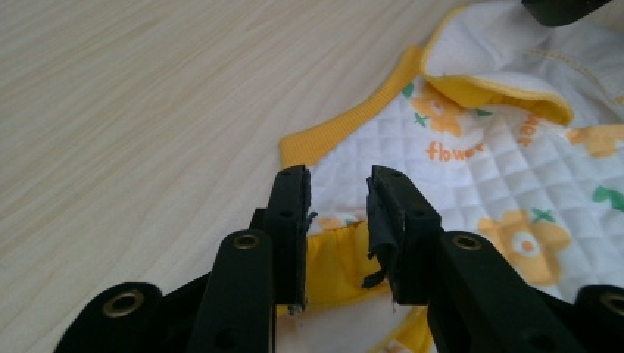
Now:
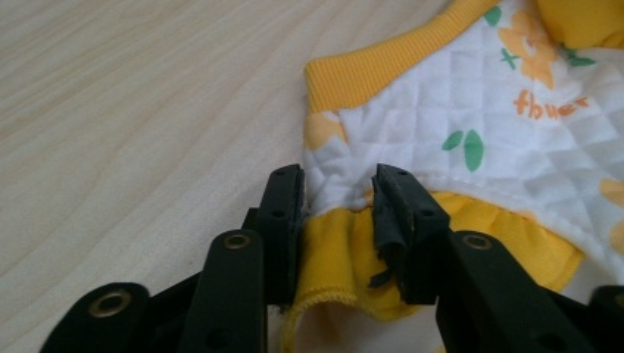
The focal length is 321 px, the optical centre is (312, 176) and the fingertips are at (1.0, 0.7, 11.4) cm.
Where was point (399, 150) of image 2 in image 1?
[346, 191]
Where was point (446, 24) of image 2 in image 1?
[377, 99]
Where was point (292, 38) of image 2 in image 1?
[270, 118]
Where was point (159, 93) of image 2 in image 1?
[175, 167]
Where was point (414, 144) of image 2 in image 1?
[357, 186]
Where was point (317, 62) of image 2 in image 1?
[289, 136]
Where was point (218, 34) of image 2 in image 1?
[216, 117]
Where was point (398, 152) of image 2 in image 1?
[346, 192]
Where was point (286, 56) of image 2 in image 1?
[266, 132]
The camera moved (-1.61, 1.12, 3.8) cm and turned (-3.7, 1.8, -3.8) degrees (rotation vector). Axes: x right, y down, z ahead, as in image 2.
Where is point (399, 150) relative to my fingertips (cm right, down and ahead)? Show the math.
Match in image 1: (346, 191)
Lens distortion: small
With the camera's turn undone = (346, 191) rotated by (3.7, -1.8, 3.8) degrees = (335, 172)
Disparity in x = 335 - 399 = -64 px
Pixels from centre = 335 - 312 = 23 px
Depth = (focal length * move right - pixels from centre * move ahead) / disparity = (321 * (-1.61) - 23 * 3.8) / (-64) = (-516.81 - 87.4) / (-64) = -604.21 / (-64) = 9.4 cm
Right of the camera = (x - centre x) * depth / focal length = (399 - 312) * 9.4 / 321 = 2.5 cm
Down from the camera = (y - centre y) * depth / focal length = (150 - 176) * 9.4 / 321 = -0.8 cm
Offset = (right, down, depth) - fingertips = (2.5, -0.8, 9.4) - (1.0, 0.7, 11.4) = (1.5, -1.5, -2.0) cm
Between the fingers? no
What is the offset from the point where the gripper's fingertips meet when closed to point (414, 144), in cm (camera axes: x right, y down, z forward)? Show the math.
Match in image 1: (357, 186)
Lens distortion: small
With the camera's turn undone = (357, 186) rotated by (3.7, -1.8, 3.8) degrees = (347, 168)
Disparity in x = 347 - 414 = -67 px
Pixels from centre = 347 - 312 = 35 px
Depth = (focal length * move right - pixels from centre * move ahead) / disparity = (321 * (-1.61) - 35 * 3.8) / (-67) = (-516.81 - 133) / (-67) = -649.81 / (-67) = 9.7 cm
Right of the camera = (x - centre x) * depth / focal length = (414 - 312) * 9.7 / 321 = 3.1 cm
Down from the camera = (y - centre y) * depth / focal length = (144 - 176) * 9.7 / 321 = -1.0 cm
Offset = (right, down, depth) - fingertips = (3.1, -1.0, 9.7) - (1.0, 0.7, 11.4) = (2.1, -1.7, -1.7) cm
Between the fingers? no
